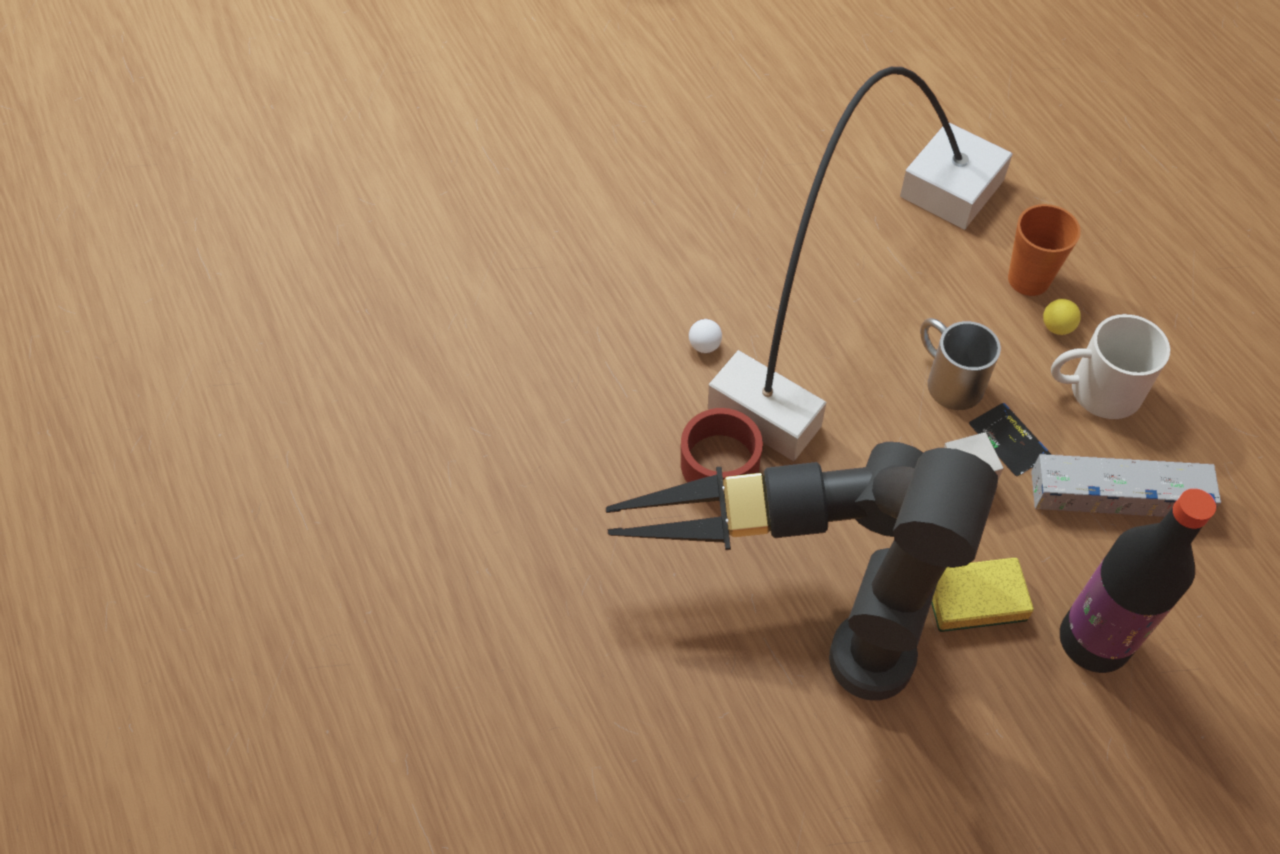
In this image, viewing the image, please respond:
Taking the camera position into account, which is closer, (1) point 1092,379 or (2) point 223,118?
(1) point 1092,379

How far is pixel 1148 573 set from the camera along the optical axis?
114.9cm

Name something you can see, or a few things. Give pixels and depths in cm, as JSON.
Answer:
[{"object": "box", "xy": [1117, 484], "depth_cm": 139.0}, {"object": "bottle", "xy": [1135, 587], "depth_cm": 116.3}]

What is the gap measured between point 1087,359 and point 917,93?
51.4 centimetres

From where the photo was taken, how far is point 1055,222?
1.537 meters

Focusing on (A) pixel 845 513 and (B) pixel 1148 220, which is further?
(B) pixel 1148 220

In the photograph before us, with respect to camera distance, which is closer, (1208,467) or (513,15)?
(1208,467)

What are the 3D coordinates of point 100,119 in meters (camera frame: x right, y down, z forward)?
(-0.750, -0.428, 1.765)

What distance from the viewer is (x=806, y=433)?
56.47 inches

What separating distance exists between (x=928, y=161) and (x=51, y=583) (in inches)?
45.71

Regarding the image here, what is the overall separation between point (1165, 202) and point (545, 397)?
84.9cm

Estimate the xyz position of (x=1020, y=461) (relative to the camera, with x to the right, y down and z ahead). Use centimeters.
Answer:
(43.5, 3.9, 145.2)

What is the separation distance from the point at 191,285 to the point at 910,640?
3.286 feet

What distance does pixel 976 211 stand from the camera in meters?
1.633

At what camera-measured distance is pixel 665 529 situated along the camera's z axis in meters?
1.292

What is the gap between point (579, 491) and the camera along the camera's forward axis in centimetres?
144.2

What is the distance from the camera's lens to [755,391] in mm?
1444

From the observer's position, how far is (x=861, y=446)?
146.7 cm
